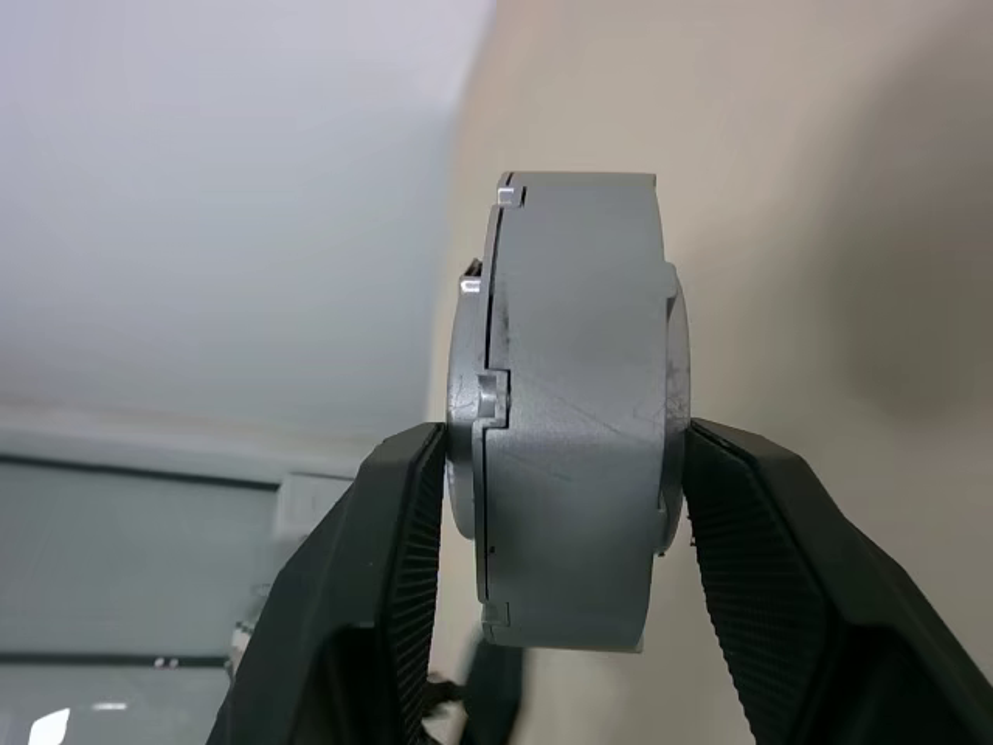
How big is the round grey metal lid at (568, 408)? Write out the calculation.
Actual span ≈ 8.4 cm
Edge pixels: (568, 174), (568, 646)
Apparent span = 646 − 174 = 472 px
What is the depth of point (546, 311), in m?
0.095
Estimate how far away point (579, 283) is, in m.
0.097
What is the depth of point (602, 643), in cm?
10.3
